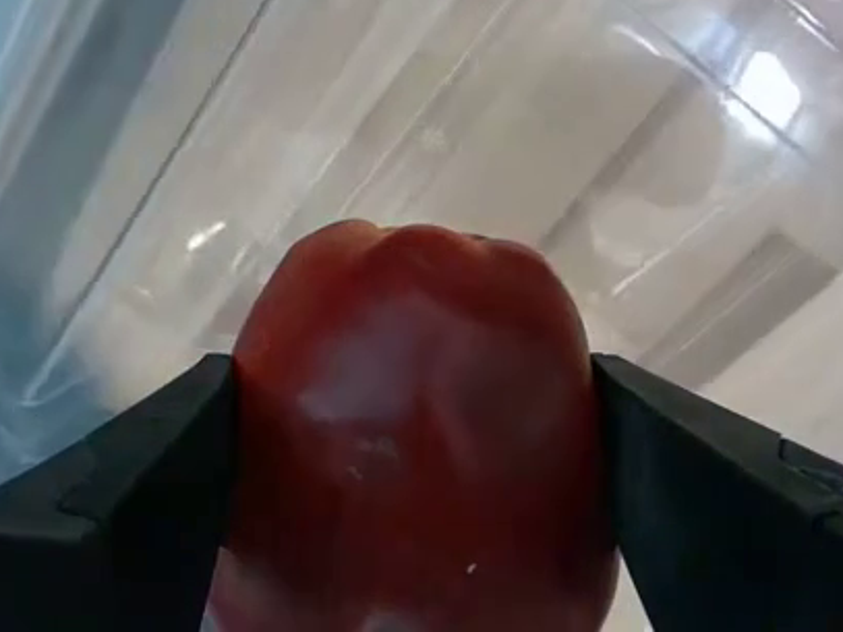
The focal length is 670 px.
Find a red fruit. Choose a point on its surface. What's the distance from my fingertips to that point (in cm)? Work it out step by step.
Where the fingertips would meet: pixel (414, 382), depth ≈ 11.0 cm
Red fruit: pixel (421, 521), depth ≈ 8.7 cm
Ahead = object depth − fingertip depth = 8.7 − 11.0 = -2.3 cm
Right of the fingertips ≈ -0.1 cm
Down from the fingertips ≈ 1.4 cm
Total distance = √(ahead² + right² + down²) = √((-2.3)² + (-0.1)² + 1.4²) = 2.7 cm
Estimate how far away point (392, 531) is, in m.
0.087
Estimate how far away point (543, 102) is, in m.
0.194
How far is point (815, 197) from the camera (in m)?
0.186
